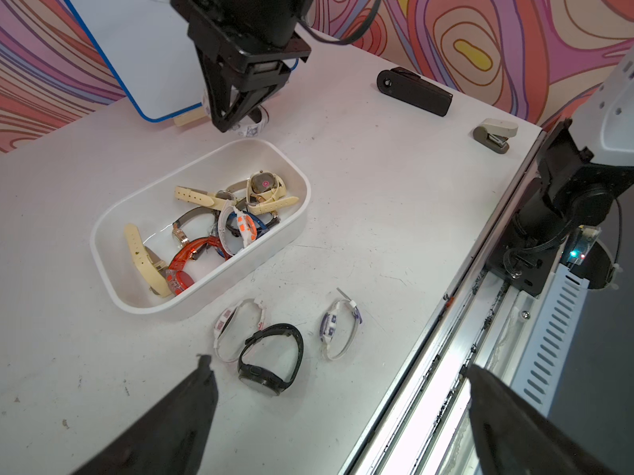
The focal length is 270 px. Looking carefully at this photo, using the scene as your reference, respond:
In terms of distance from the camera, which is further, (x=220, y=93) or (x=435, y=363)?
(x=435, y=363)

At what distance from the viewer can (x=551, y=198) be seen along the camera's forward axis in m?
0.283

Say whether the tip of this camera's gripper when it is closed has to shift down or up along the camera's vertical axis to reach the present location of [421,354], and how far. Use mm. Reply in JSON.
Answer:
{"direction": "down", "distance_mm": 77}

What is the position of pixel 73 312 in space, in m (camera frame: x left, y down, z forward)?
(0.291, 0.085, 0.345)

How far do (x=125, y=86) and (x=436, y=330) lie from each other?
0.545 meters

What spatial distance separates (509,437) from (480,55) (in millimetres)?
685

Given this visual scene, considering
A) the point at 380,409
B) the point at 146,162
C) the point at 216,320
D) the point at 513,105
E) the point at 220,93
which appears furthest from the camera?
the point at 513,105

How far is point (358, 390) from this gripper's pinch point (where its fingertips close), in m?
0.218

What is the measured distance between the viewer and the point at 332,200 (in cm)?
41.3

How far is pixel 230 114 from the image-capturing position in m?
0.259

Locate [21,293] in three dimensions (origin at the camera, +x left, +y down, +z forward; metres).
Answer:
(0.366, 0.065, 0.363)

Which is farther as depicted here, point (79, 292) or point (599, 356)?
point (79, 292)

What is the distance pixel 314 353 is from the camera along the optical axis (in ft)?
1.003

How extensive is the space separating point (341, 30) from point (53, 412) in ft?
2.947

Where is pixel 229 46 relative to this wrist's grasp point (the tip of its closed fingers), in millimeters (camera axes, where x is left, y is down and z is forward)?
(68, -174, 93)

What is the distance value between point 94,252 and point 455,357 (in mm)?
416

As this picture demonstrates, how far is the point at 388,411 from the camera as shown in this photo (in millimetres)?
274

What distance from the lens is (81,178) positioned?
0.462 m

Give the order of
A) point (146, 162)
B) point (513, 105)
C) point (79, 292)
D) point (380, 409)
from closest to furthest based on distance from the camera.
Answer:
1. point (380, 409)
2. point (79, 292)
3. point (146, 162)
4. point (513, 105)

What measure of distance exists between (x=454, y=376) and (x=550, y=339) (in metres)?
0.127

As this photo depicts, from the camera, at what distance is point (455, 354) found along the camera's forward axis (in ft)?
0.967

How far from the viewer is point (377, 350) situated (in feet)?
0.993

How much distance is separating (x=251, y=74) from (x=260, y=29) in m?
0.029

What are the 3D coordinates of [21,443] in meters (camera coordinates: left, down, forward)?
(0.282, 0.185, 0.282)

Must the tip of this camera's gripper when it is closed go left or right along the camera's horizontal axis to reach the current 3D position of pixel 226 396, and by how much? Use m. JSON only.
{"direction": "left", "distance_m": 0.102}

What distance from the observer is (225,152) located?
1.287ft

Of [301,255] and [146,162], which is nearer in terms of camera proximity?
[301,255]
